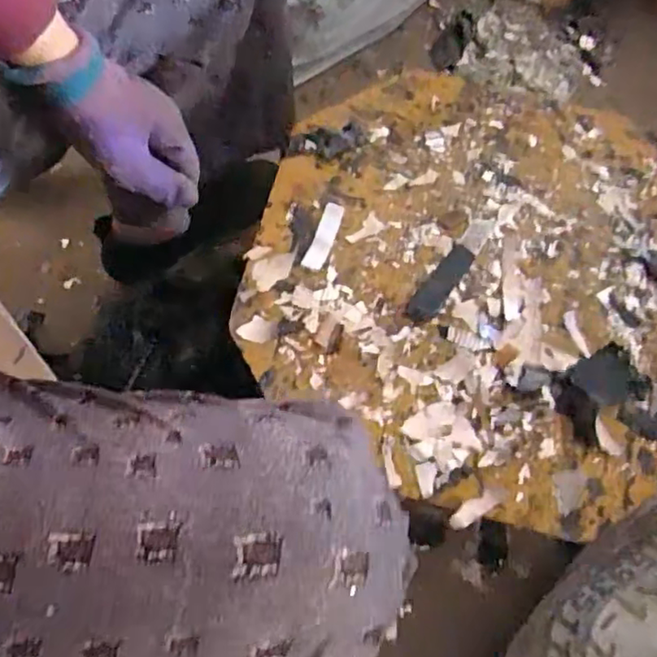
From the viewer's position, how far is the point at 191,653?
0.713 feet

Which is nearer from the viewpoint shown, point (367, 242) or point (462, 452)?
point (462, 452)

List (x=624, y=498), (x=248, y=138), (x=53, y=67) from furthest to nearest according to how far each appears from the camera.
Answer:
(x=248, y=138) > (x=624, y=498) > (x=53, y=67)

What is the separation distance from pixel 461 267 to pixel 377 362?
10.3 cm

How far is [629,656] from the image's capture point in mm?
438

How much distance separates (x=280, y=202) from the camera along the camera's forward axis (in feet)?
1.66

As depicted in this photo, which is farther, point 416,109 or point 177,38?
point 416,109

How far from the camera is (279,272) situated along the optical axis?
483 mm

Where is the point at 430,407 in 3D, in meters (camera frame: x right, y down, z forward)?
(0.073, 0.057, 0.449)

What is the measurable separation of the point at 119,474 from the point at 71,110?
250 mm

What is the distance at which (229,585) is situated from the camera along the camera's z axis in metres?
0.21

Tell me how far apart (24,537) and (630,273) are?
456 mm

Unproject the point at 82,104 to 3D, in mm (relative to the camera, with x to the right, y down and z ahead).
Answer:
(-148, -135, 378)

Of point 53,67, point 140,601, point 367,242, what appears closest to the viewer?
point 140,601

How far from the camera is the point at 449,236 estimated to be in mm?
499

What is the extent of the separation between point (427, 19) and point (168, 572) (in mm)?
911

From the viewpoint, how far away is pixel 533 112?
0.54 m

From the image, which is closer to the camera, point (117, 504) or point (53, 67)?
point (117, 504)

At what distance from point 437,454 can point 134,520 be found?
26.0 cm

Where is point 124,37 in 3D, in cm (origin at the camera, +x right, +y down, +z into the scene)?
(-14.0, -20.0, 43.2)

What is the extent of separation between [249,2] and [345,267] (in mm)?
205

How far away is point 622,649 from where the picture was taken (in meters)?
0.45

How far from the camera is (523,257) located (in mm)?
494
